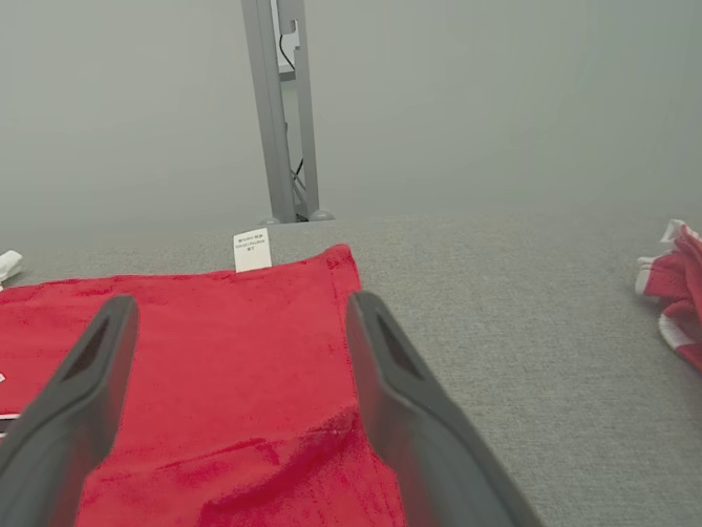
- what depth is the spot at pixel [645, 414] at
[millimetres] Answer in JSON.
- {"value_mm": 261}
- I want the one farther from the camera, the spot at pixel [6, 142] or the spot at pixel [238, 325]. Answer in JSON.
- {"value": "spot at pixel [6, 142]"}
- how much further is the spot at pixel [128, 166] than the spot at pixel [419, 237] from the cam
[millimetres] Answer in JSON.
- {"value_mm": 283}
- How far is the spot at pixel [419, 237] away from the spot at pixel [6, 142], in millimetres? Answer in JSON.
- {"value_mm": 626}
